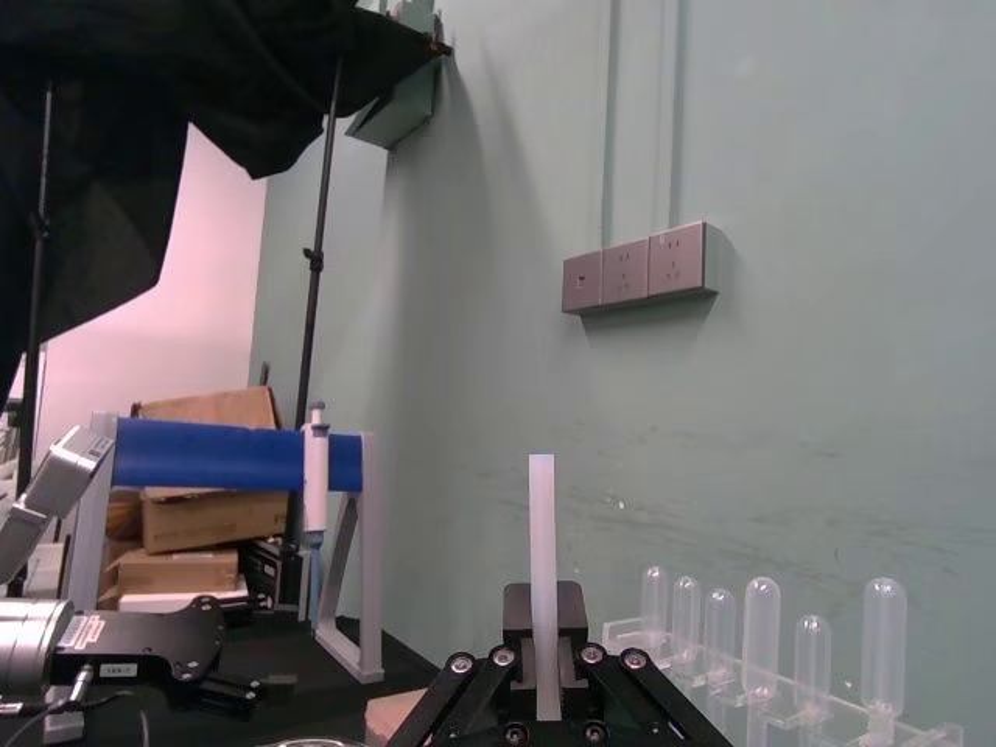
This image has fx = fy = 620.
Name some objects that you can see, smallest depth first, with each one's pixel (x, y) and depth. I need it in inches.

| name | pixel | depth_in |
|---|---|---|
| clear test tube | [883, 676] | 9.3 |
| clear test tube | [813, 634] | 9.8 |
| clear test tube | [761, 615] | 10.5 |
| clear test tube rack | [729, 668] | 11.3 |
| clear test tube | [719, 637] | 11.4 |
| clear test tube | [687, 604] | 12.2 |
| clear test tube | [654, 582] | 12.9 |
| wall power socket | [680, 263] | 31.4 |
| black cloth | [129, 77] | 45.3 |
| black metal pole | [315, 254] | 47.3 |
| cardboard box | [139, 571] | 64.4 |
| cardboard box | [173, 519] | 69.1 |

